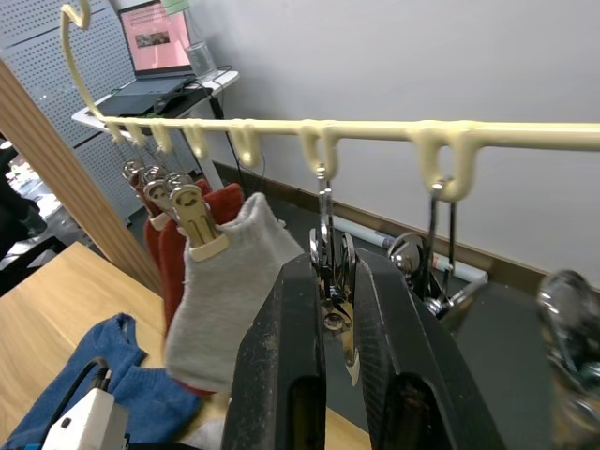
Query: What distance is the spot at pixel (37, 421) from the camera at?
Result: Approximately 36.2cm.
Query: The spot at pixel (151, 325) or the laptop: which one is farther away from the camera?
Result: The laptop, by depth.
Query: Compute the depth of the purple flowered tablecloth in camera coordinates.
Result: I don't see the purple flowered tablecloth anywhere in the frame.
